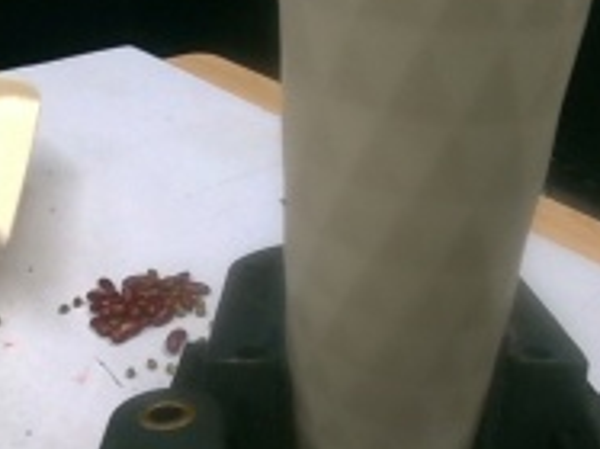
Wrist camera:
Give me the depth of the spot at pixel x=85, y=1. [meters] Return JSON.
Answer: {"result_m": 1.35}
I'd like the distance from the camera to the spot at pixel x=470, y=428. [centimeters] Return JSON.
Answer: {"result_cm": 8}
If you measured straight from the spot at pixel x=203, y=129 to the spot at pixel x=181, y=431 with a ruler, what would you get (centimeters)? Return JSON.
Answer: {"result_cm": 51}
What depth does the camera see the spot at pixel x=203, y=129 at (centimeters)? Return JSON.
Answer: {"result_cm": 56}
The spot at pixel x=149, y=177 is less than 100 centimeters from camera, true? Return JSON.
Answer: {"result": true}
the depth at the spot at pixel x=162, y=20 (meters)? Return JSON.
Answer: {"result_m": 1.51}
